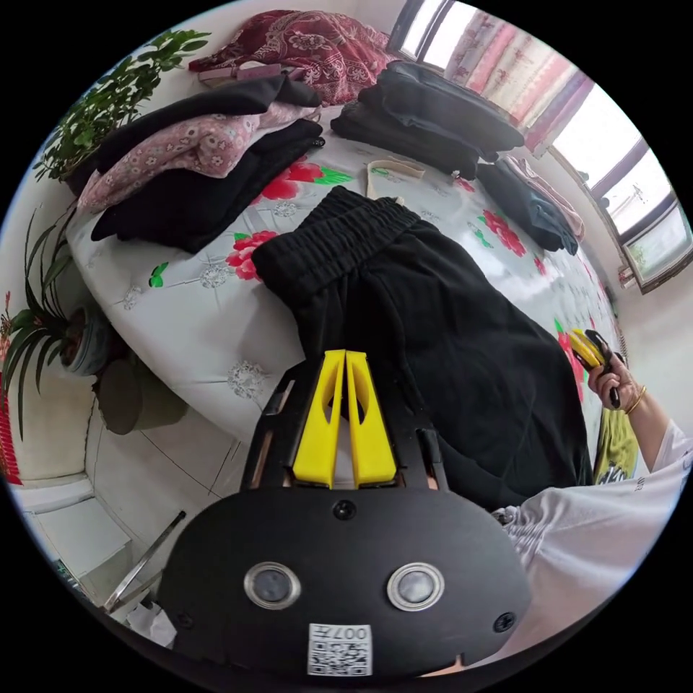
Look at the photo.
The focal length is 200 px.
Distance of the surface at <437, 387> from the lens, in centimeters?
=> About 17.4 cm.
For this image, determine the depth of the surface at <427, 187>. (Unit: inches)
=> The depth is 12.7 in.
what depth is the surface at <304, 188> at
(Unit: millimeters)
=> That's 247 mm.
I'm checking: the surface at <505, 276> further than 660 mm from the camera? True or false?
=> false
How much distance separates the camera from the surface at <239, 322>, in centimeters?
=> Roughly 17.6 cm.
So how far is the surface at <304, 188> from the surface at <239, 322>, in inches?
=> Close to 9.3 in.
